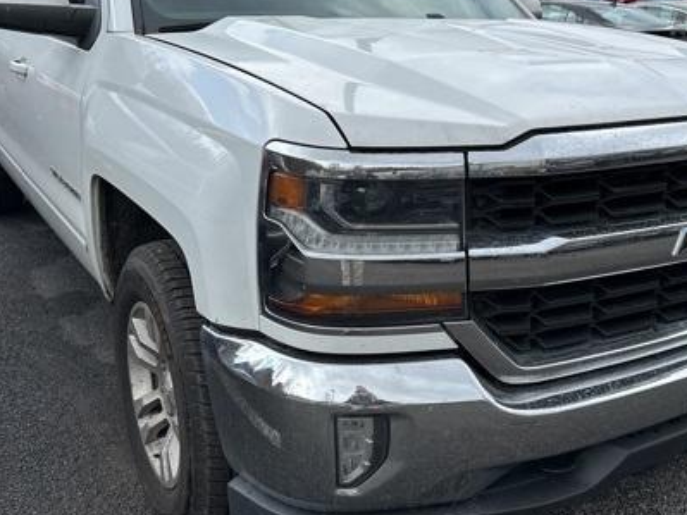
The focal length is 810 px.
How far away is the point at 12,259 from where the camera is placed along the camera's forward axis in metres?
4.79

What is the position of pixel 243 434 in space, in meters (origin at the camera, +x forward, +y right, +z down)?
(1.76, -0.21, 0.38)

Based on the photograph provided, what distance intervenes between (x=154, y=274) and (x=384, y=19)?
1.30m

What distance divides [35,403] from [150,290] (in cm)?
130

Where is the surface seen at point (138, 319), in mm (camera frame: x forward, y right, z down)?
(2390, -585, 176)

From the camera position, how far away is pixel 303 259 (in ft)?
5.27

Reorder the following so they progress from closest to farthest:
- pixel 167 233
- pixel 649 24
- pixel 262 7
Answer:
pixel 167 233 < pixel 262 7 < pixel 649 24

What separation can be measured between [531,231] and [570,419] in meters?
0.42

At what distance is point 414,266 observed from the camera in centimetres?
159

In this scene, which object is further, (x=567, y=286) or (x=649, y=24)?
(x=649, y=24)

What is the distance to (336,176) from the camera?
1566mm

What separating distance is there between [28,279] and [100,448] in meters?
1.88

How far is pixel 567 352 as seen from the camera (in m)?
1.79

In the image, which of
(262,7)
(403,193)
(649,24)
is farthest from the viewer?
(649,24)

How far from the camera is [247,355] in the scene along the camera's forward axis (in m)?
1.71

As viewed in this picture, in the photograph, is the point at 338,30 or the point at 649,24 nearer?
the point at 338,30

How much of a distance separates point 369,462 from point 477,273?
443mm

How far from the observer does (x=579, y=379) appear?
1792mm

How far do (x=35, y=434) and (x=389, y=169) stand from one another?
1.97 meters

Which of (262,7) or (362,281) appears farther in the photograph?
(262,7)

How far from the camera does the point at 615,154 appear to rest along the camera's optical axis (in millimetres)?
1670

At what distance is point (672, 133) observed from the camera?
177cm

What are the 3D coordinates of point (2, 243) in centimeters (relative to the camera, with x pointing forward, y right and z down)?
(509, -206, -9)
